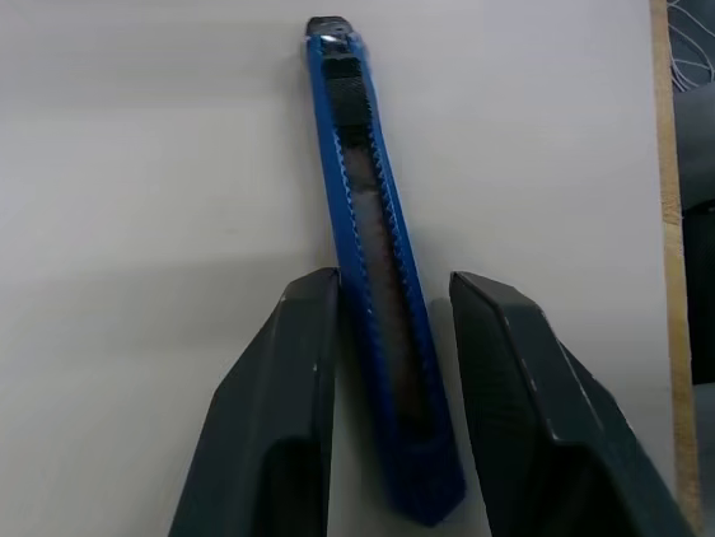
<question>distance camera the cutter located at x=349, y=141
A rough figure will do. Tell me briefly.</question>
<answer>The distance between the lens and the cutter located at x=349, y=141 is 11 cm.</answer>
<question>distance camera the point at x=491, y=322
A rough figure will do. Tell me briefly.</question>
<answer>The distance between the lens and the point at x=491, y=322 is 8 cm.</answer>
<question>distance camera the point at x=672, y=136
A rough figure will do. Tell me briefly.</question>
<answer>The distance between the lens and the point at x=672, y=136 is 13 cm.</answer>
